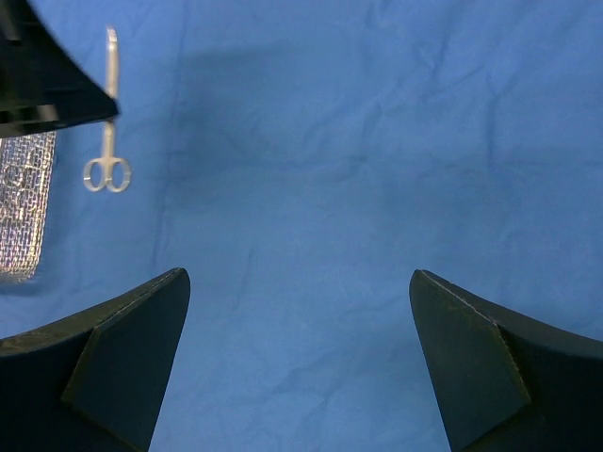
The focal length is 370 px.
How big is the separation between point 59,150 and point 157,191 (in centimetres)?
14.2

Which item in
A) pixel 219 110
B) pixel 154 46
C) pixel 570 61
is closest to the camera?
pixel 570 61

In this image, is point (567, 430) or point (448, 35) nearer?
point (567, 430)

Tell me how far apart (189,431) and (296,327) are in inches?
5.60

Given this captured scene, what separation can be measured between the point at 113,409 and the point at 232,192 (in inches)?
10.81

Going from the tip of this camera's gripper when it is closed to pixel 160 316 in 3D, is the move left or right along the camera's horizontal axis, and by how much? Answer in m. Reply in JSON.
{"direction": "left", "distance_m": 0.042}

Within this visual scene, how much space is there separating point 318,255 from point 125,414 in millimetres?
239

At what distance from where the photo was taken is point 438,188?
307mm

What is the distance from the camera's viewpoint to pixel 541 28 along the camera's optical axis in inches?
11.81

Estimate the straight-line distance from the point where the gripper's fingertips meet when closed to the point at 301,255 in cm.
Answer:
18.1

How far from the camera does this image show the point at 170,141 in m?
0.38

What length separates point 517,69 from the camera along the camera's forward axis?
302 mm

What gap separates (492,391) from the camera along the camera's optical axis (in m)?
0.08

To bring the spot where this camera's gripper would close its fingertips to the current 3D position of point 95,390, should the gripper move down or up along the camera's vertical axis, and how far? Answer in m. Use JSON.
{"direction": "down", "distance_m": 0.019}

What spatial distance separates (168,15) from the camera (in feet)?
1.31

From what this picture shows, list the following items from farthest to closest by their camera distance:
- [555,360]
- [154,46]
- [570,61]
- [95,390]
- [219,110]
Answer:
1. [154,46]
2. [219,110]
3. [570,61]
4. [95,390]
5. [555,360]

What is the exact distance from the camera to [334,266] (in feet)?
1.06

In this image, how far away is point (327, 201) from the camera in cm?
33.0

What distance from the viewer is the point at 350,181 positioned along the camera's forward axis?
1.072 feet

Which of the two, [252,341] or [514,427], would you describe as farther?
[252,341]

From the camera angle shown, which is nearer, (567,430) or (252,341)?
(567,430)

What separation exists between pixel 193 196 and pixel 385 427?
267 mm

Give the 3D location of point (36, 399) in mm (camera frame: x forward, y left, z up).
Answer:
(65, 47, -31)

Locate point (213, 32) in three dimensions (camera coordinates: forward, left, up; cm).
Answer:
(38.0, 8.9, 19.9)

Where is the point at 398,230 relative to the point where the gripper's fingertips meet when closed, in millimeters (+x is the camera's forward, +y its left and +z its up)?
(163, -86, 14)

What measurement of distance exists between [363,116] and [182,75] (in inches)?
7.69

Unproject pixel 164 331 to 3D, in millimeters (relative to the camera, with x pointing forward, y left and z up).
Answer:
(123, 45, -36)
